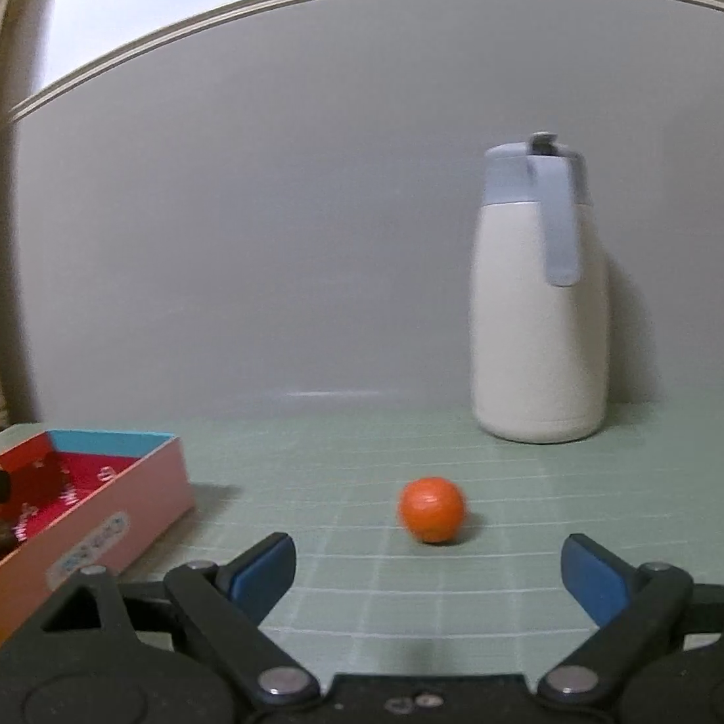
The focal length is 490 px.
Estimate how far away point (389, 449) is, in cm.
45.5
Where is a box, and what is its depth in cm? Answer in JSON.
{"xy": [93, 498], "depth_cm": 24.0}
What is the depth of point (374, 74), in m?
0.468
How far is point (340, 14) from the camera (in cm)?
44.2
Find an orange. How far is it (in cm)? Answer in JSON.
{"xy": [429, 504], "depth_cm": 28.8}
